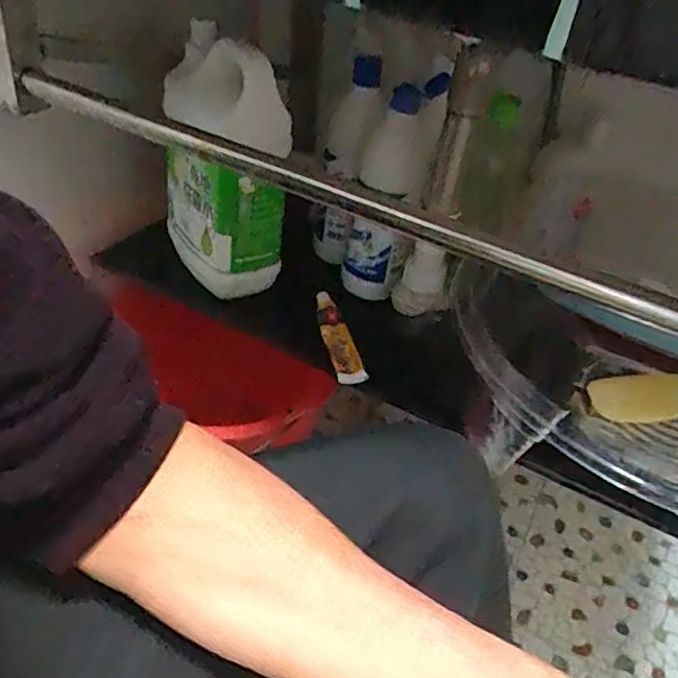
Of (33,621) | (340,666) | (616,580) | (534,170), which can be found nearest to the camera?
(340,666)

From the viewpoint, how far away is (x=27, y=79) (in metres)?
0.461

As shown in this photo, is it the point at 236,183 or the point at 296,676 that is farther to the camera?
the point at 236,183

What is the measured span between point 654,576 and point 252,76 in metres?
0.823

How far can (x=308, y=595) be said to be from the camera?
28.0 centimetres

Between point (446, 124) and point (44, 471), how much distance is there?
45.9 cm

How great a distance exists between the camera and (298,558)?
287 mm

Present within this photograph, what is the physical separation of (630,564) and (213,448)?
0.783 meters

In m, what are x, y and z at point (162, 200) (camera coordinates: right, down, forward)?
(-0.193, -0.151, 0.671)

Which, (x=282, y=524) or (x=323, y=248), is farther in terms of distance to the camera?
(x=323, y=248)

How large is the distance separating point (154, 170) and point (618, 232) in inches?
21.73

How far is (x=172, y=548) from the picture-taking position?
0.279 m

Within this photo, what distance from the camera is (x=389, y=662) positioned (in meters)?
0.272

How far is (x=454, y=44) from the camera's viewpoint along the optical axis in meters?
0.489

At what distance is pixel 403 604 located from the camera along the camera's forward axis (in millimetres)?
289

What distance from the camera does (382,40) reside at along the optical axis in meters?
0.592

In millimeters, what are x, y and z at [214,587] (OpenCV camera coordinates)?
(-56, 112, 276)

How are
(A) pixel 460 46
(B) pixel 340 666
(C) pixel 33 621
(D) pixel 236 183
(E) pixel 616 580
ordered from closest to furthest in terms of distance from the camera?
1. (B) pixel 340 666
2. (C) pixel 33 621
3. (A) pixel 460 46
4. (D) pixel 236 183
5. (E) pixel 616 580

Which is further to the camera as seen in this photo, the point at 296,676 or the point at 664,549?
the point at 664,549

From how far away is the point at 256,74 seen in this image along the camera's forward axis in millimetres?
536

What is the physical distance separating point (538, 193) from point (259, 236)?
0.353 meters

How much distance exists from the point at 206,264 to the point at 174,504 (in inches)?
14.89

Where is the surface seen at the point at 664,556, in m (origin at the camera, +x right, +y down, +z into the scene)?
(0.466, 0.311, 0.879)
